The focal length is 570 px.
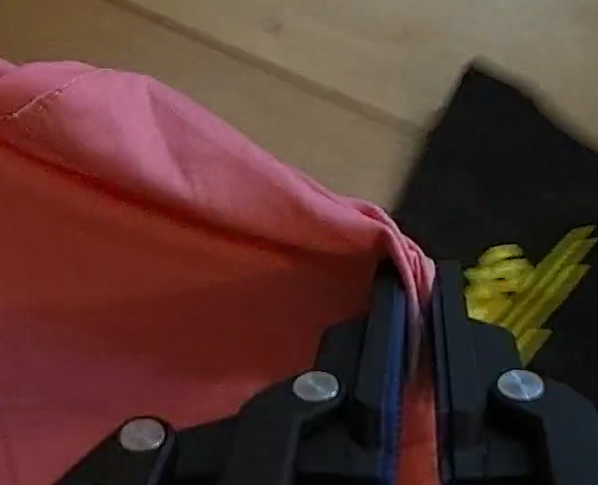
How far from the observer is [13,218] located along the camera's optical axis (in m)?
0.153

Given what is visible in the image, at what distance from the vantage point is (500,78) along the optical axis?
0.332 metres

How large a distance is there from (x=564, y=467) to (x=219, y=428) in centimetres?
4.9

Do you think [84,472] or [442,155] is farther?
[442,155]

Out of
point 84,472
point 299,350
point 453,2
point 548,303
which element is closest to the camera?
point 84,472

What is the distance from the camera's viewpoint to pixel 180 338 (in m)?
0.154

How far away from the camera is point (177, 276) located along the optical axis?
14.8 cm

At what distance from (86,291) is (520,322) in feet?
0.716

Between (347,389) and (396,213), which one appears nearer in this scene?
(347,389)

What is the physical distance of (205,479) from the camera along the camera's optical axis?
7.6cm

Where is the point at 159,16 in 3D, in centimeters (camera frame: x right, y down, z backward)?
(-9.3, -13.7, -33.0)

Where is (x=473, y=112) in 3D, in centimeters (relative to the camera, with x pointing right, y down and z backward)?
(10.4, -7.7, -32.2)

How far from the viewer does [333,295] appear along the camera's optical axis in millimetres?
138

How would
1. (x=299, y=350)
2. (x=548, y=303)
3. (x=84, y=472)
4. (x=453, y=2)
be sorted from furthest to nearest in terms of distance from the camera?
(x=453, y=2) > (x=548, y=303) > (x=299, y=350) > (x=84, y=472)

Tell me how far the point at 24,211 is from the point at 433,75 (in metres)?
0.301

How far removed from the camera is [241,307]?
147 millimetres

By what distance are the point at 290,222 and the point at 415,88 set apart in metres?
0.262

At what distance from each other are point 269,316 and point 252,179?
0.119ft

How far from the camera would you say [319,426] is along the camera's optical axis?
8.0cm

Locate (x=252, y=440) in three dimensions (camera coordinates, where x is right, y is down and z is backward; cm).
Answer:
(-0.7, 2.8, -7.5)

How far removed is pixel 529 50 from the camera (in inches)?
16.47

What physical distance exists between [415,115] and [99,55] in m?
0.200
